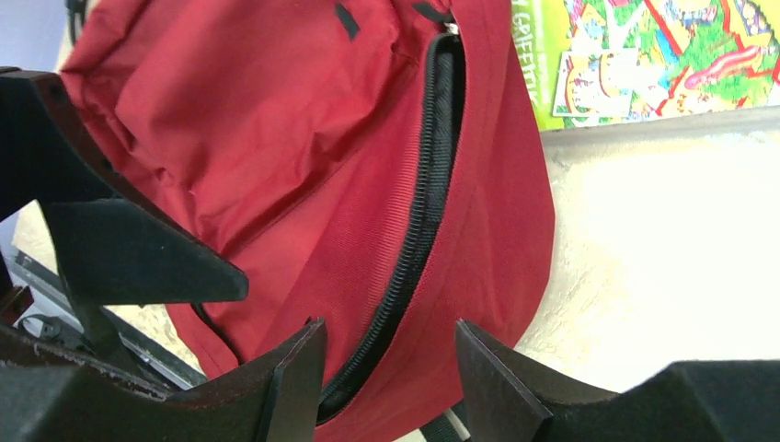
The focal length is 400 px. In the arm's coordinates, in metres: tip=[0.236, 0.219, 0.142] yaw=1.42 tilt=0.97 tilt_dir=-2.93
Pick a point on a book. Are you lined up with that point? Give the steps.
Book: at (629, 60)
Going straight down, the gripper lands at: (391, 324)
Error right in the picture: about 0.093 m
Error up in the picture: about 0.132 m
Picture right, in the arm's axes = (cos(yaw), sin(yaw)) = (cos(1.42), sin(1.42)) = (0.150, 0.989)
Picture up, in the arm's axes = (-sin(yaw), cos(yaw)) = (-0.989, 0.150)
Move = error right * picture right + error up * picture up = 0.093 * (0.150, 0.989) + 0.132 * (-0.989, 0.150) = (-0.117, 0.112) m
New position = tip + move = (0.236, 0.219) + (-0.117, 0.112) = (0.119, 0.331) m
Length of the move = sqrt((-0.117)^2 + 0.112^2) = 0.162 m
Lined up (within 0.02 m)? 0.162 >= 0.02, so no
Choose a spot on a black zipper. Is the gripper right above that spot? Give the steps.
Black zipper: at (445, 60)
Going straight down, the gripper lands at: (391, 324)
Error right in the picture: about 0.019 m
Error up in the picture: about 0.105 m
Picture right, in the arm's axes = (cos(yaw), sin(yaw)) = (cos(1.42), sin(1.42)) = (0.150, 0.989)
Picture up, in the arm's axes = (-sin(yaw), cos(yaw)) = (-0.989, 0.150)
Move = error right * picture right + error up * picture up = 0.019 * (0.150, 0.989) + 0.105 * (-0.989, 0.150) = (-0.101, 0.035) m
New position = tip + move = (0.236, 0.219) + (-0.101, 0.035) = (0.135, 0.254) m
Length of the move = sqrt((-0.101)^2 + 0.035^2) = 0.107 m
Lined up (within 0.02 m)? 0.107 >= 0.02, so no
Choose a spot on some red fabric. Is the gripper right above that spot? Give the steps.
Red fabric: at (250, 112)
Going straight down, the gripper lands at: (391, 324)
Error right in the picture: about -0.181 m
Error up in the picture: about 0.158 m
Picture right, in the arm's axes = (cos(yaw), sin(yaw)) = (cos(1.42), sin(1.42)) = (0.150, 0.989)
Picture up, in the arm's axes = (-sin(yaw), cos(yaw)) = (-0.989, 0.150)
Move = error right * picture right + error up * picture up = -0.181 * (0.150, 0.989) + 0.158 * (-0.989, 0.150) = (-0.183, -0.155) m
New position = tip + move = (0.236, 0.219) + (-0.183, -0.155) = (0.053, 0.064) m
Length of the move = sqrt((-0.183)^2 + (-0.155)^2) = 0.240 m
Lined up (within 0.02 m)? 0.240 >= 0.02, so no
